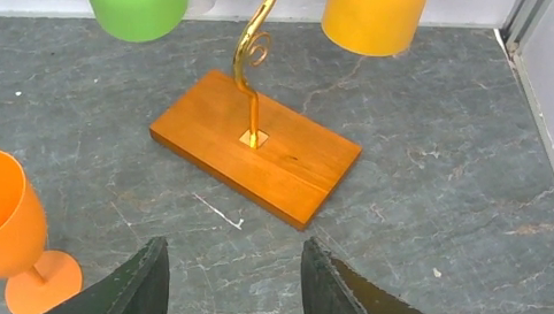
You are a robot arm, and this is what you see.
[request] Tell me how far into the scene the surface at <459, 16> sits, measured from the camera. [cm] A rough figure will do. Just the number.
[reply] 73
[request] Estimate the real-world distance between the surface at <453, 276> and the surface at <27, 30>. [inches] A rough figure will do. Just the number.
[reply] 25
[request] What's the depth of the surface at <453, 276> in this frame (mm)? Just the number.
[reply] 495
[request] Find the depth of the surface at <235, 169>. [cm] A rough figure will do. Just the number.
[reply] 53
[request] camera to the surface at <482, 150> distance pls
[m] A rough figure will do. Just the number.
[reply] 0.59
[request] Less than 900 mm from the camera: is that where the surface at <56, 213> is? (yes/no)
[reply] yes
